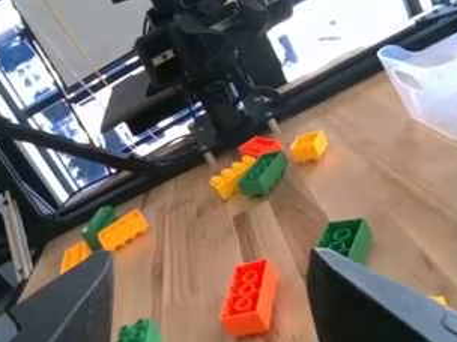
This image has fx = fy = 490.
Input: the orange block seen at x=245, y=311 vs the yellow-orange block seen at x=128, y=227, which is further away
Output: The yellow-orange block
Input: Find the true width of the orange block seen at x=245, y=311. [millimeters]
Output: Approx. 36 mm
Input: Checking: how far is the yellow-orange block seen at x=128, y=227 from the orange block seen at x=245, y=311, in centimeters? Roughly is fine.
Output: Approx. 31 cm
